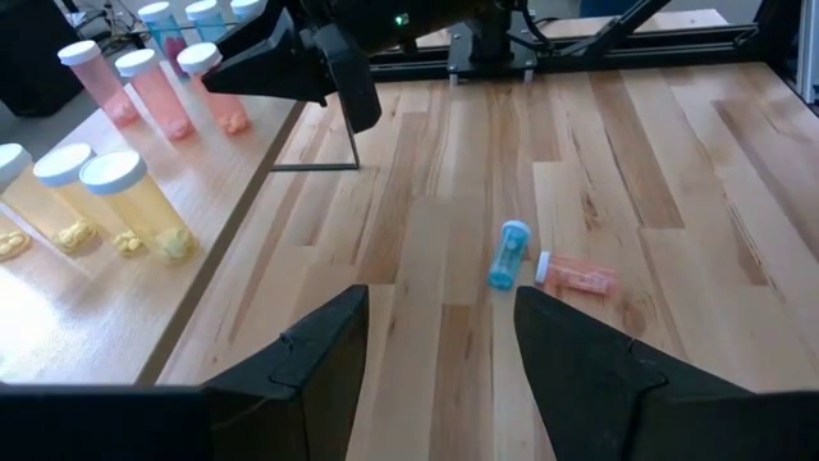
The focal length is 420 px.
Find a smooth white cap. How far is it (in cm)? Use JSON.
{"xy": [81, 51], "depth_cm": 30.8}
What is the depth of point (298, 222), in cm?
45.3
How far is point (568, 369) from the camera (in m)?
0.080
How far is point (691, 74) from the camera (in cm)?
55.0
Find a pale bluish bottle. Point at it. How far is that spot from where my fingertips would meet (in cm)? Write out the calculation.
Where the fingertips would meet: pixel (450, 306), depth ~ 11.0 cm
Pale bluish bottle: pixel (516, 232), depth ~ 37.8 cm
Forward = object depth - fingertip depth = 37.8 - 11.0 = 26.8 cm
Right of the fingertips ~ 8.5 cm
Down from the fingertips ~ -2.0 cm
Straight-line distance = sqrt(forward**2 + right**2 + down**2) = sqrt(26.8**2 + 8.5**2 + (-2.0)**2) = 28.2 cm
